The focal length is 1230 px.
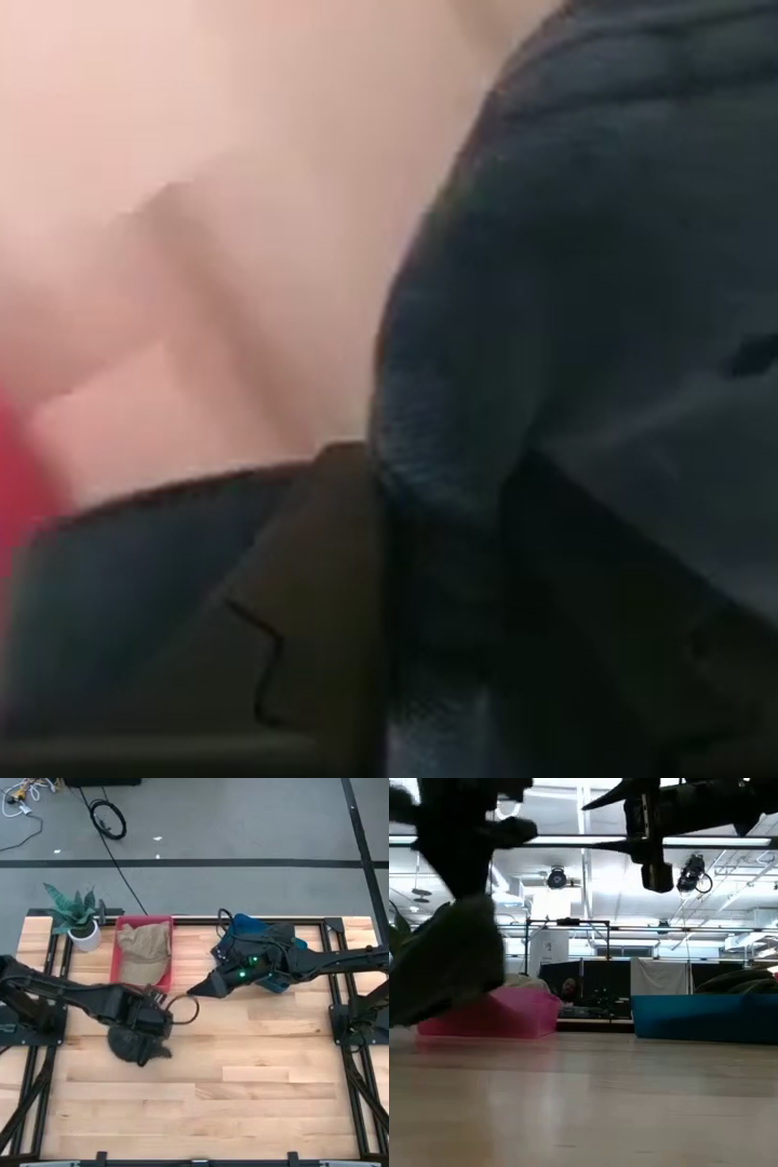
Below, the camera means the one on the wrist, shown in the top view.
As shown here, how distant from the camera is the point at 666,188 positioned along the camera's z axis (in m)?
0.104

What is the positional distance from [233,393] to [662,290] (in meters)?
0.172

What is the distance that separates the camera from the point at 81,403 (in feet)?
0.917

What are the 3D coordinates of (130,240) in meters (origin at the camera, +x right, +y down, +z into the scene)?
(-0.056, -0.032, 0.262)

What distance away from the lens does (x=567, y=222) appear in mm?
101

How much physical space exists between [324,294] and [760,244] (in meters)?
0.151

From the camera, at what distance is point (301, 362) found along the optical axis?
26.2 centimetres

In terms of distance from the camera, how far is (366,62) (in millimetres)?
236

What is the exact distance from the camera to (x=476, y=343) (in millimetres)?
96

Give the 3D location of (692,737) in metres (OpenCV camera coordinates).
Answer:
(0.015, 0.017, 0.062)

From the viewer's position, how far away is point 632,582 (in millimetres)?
79

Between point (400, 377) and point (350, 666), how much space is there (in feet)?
0.107

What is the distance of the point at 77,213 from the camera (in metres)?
0.262

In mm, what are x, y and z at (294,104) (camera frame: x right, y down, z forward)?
(-19, -57, 242)

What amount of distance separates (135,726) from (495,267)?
0.049 m

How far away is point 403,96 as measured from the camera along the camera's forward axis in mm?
236

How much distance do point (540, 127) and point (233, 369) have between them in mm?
173

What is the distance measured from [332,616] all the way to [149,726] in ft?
0.050
